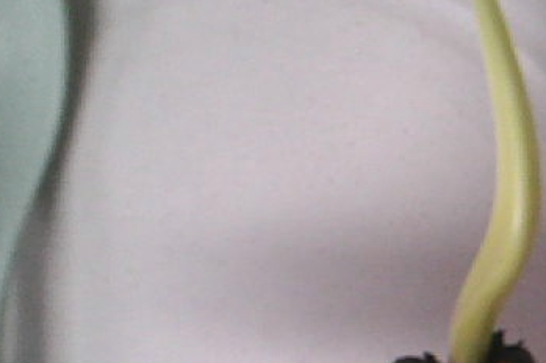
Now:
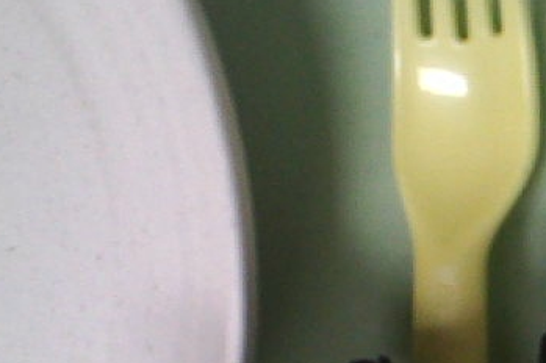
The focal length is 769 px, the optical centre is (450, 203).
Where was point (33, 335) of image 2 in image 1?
out of view
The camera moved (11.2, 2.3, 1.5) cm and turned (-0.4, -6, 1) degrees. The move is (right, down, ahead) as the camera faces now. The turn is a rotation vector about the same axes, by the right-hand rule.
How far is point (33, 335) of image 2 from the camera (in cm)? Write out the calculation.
Same point in image 1: out of view, so can't triangulate
Depth by eye ~ 14.8 cm
